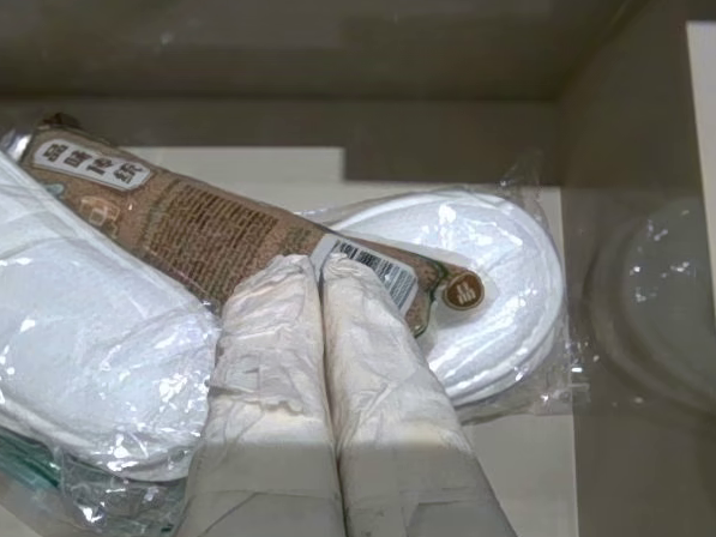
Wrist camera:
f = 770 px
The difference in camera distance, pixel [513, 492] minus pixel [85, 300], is 4.0 inches.
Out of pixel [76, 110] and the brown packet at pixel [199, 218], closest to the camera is the brown packet at pixel [199, 218].
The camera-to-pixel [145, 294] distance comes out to 12.7 inches.
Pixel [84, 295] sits 12.5 inches from the camera.
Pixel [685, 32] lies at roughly 13.1 inches from the camera.
